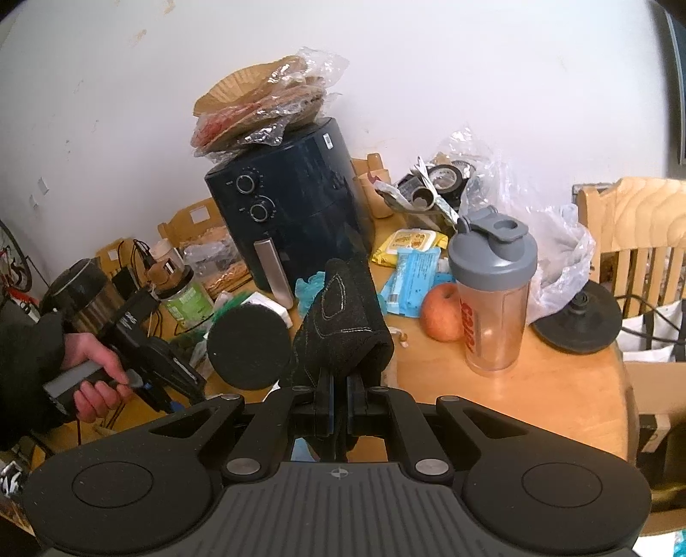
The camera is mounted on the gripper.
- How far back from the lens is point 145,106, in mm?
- 780 mm
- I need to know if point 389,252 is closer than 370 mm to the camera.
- no
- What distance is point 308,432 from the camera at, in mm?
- 95 mm
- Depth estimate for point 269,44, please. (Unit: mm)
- 635 mm
